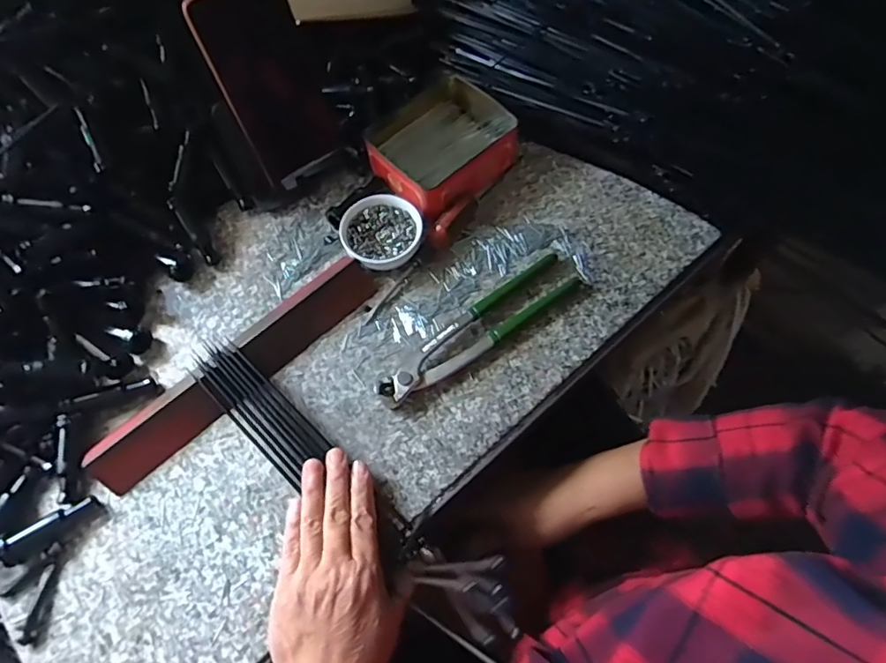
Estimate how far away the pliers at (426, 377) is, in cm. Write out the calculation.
Edge pixels: (390, 408), (577, 276)
Actual span across the line of sight: about 19.4 cm
Span in pixels = sqrt((577 - 390)^2 + (408 - 276)^2) = 229 px
Focal length: about 530 px
Depth = focal length * actual span / span in pixels = 530 * 19.4 / 229 = 44.9 cm
